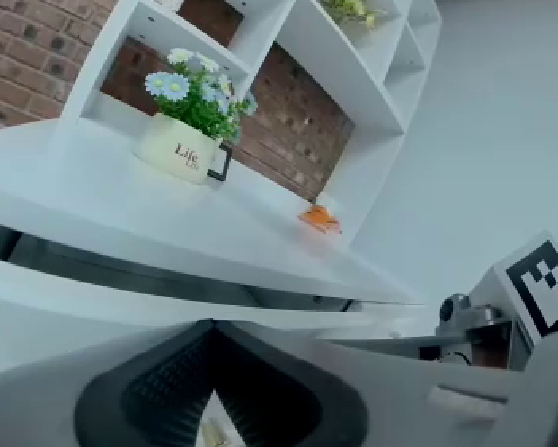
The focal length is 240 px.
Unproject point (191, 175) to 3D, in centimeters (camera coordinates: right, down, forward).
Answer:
(-13.1, -7.3, 34.1)

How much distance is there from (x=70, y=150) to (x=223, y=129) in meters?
0.236

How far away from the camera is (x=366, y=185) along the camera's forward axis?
100.3 cm

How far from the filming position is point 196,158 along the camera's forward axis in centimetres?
33.8

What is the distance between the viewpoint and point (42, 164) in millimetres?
97

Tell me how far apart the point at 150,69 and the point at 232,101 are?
0.444 meters

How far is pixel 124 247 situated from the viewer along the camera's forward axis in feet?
0.315

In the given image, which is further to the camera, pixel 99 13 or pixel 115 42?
pixel 99 13

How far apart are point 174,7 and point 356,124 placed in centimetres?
91.8

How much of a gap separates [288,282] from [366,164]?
37.81 inches

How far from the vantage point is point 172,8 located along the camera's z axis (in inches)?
15.31

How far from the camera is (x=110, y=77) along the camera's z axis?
0.487 m

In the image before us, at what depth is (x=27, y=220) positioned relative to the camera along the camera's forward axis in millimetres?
63

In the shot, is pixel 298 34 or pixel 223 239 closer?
pixel 223 239

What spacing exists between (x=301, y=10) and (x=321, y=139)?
2.114 feet

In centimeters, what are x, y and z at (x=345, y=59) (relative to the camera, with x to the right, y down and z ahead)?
(22.5, -48.7, 65.3)

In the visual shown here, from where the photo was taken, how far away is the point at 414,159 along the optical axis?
3.016ft

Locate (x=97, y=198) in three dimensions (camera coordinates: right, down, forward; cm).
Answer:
(-9.9, -1.3, 10.7)

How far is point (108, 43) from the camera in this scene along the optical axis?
264 mm

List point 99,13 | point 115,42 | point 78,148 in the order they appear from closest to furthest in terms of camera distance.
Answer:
point 78,148, point 115,42, point 99,13

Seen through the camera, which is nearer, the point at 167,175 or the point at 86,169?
the point at 86,169

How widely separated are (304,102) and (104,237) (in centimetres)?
103.6

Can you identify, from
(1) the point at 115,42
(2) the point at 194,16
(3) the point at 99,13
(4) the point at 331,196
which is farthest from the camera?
(4) the point at 331,196
